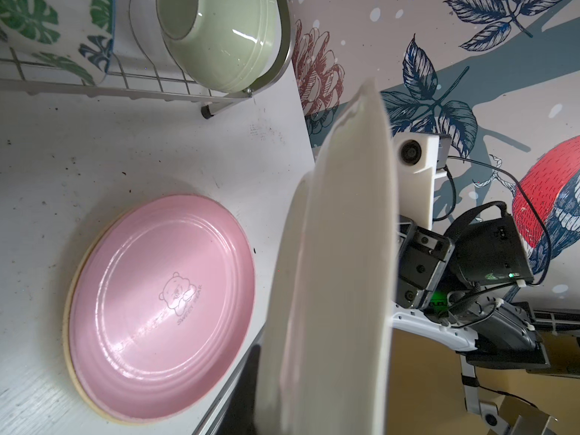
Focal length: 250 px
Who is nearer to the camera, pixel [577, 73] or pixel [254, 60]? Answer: Pixel [254, 60]
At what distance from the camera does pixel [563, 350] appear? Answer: 68.5 cm
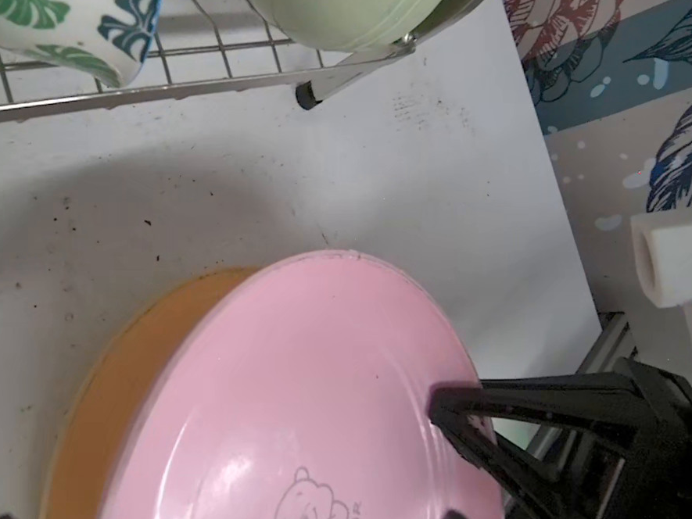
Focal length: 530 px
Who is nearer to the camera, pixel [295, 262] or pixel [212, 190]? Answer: Pixel [295, 262]
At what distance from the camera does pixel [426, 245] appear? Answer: 42.9 cm
